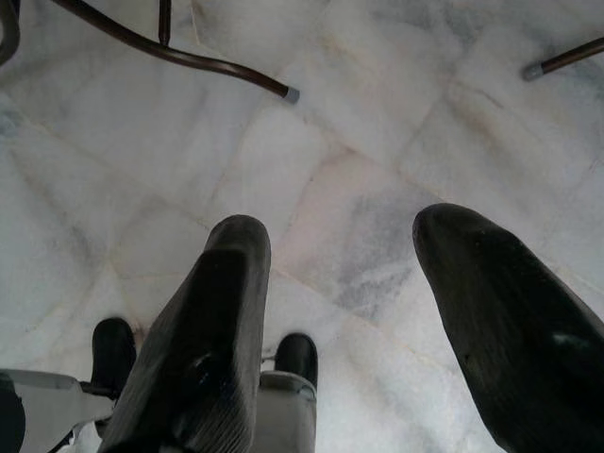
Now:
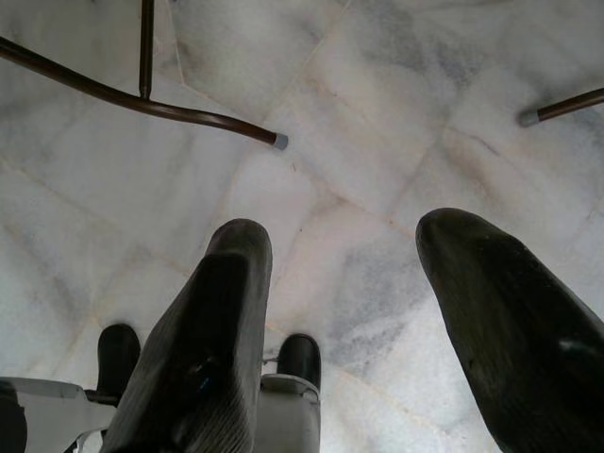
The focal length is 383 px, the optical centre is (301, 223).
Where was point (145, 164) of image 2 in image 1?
[161, 118]
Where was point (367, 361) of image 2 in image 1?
[375, 305]
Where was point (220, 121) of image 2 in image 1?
[235, 70]
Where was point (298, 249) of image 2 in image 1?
[309, 198]
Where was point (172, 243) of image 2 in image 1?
[186, 193]
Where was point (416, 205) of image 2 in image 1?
[423, 156]
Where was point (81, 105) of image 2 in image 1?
[99, 63]
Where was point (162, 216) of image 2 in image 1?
[177, 167]
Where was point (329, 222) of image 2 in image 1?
[339, 172]
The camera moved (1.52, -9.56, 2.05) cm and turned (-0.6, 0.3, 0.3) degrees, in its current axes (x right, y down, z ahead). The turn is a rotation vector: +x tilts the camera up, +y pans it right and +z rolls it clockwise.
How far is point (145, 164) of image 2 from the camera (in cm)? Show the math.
In image 1: (161, 118)
Lens distortion: small
With the camera's turn undone = (161, 118) rotated by (0.6, -0.3, -0.3) degrees = (158, 114)
Disparity in y = 114 - 164 = -50 px
Pixels from centre = 114 - 223 = -109 px
Depth = (focal length × move down - pixels from centre × move ahead) / disparity = (383 × (-9.56) - (-109) × 2.05) / (-50) = (-3661.48 - (-223.45)) / (-50) = -3438.03 / (-50) = 68.8 cm
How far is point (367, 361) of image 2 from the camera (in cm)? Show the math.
In image 1: (375, 305)
Lens distortion: small
With the camera's turn undone = (375, 305) rotated by (0.6, -0.3, -0.3) degrees = (373, 300)
Disparity in y = 300 - 361 = -61 px
Pixels from centre = 300 - 223 = 77 px
Depth = (focal length × move down - pixels from centre × move ahead) / disparity = (383 × (-9.56) - 77 × 2.05) / (-61) = (-3661.48 - 157.85) / (-61) = -3819.33 / (-61) = 62.6 cm
